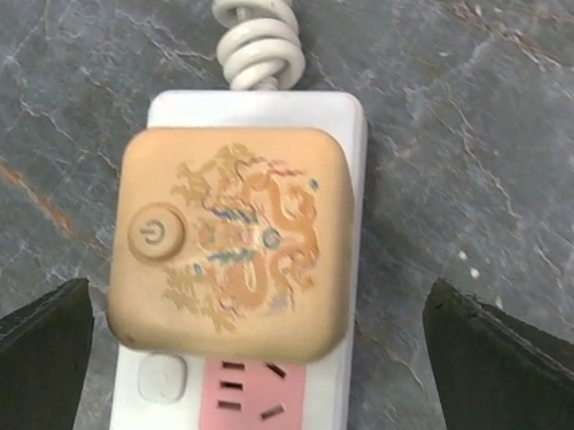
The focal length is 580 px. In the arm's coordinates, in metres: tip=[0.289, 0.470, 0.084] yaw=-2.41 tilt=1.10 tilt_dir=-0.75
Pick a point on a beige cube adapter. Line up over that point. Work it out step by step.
Beige cube adapter: at (232, 241)
Where the gripper would land: (257, 289)
Gap right in the picture ≈ -0.003 m
Gap up in the picture ≈ 0.009 m
Picture right, in the arm's axes = (cos(yaw), sin(yaw)) = (cos(-2.41), sin(-2.41)) = (-0.744, -0.668)
Picture up, in the arm's axes = (-sin(yaw), cos(yaw)) = (0.668, -0.744)
Move = gap right · picture right + gap up · picture up = -0.003 · (-0.744, -0.668) + 0.009 · (0.668, -0.744) = (0.008, -0.005) m
New position = tip + move = (0.289, 0.470) + (0.008, -0.005) = (0.297, 0.465) m
Length of the move = √(0.008² + (-0.005)²) = 0.009 m
Lined up before the move (within 0.02 m)? 0.009 < 0.02, so yes
